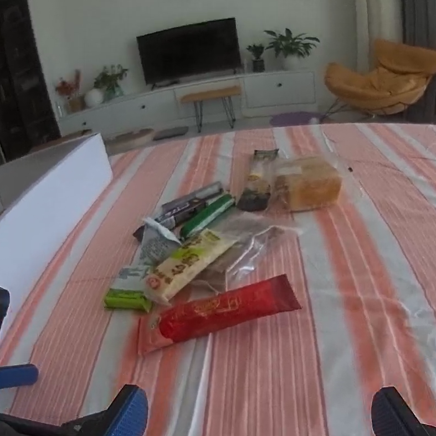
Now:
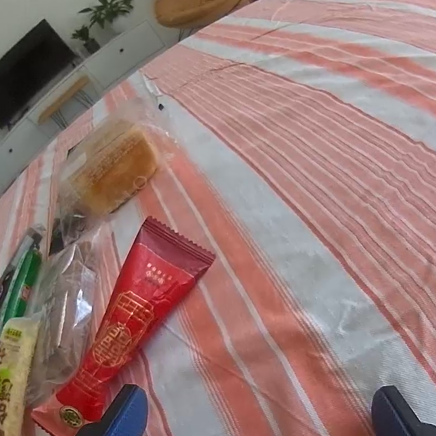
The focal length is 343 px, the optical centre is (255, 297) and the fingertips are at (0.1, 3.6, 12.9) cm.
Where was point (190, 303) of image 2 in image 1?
[342, 275]
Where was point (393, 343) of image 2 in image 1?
[435, 328]
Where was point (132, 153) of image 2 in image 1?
[331, 187]
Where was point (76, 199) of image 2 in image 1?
[289, 190]
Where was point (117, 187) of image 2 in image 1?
[310, 199]
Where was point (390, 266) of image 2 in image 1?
out of view
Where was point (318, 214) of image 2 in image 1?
[419, 269]
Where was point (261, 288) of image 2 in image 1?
[383, 284]
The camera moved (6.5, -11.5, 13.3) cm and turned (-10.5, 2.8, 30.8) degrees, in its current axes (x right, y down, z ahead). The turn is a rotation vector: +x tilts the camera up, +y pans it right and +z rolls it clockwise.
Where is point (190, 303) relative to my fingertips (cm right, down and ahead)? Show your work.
In image 1: (342, 275)
Lens distortion: small
Without the rotation = (342, 275) rotated by (10.5, -2.8, -30.8) degrees = (287, 175)
Disparity in y = 175 - 303 = -128 px
Pixels from centre = 175 - 297 = -122 px
Depth = (focal length × move down - pixels from centre × move ahead) / disparity = (343 × (-11.5) - (-122) × 13.3) / (-128) = (-3944.5 - (-1622.6)) / (-128) = -2321.9 / (-128) = 18.1 cm
Right of the camera = (x - centre x) × depth / focal length = (190 - 255) × 18.1 / 343 = -3.4 cm
Down from the camera = (y - centre y) × depth / focal length = (303 - 297) × 18.1 / 343 = 0.3 cm
Offset = (right, down, depth) - fingertips = (-3.4, 0.3, 18.1) - (0.1, 3.6, 12.9) = (-3.5, -3.3, 5.2) cm
Between the fingers? no
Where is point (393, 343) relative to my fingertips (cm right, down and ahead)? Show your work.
In image 1: (435, 328)
Lens distortion: too large to triangulate
Estimated depth ≈ 12.5 cm
Right of the camera ≈ 5.4 cm
Down from the camera ≈ 1.8 cm
Offset = (right, down, depth) - fingertips = (5.4, 1.8, 12.5) - (0.1, 3.6, 12.9) = (5.3, -1.8, -0.4) cm
Between the fingers? no
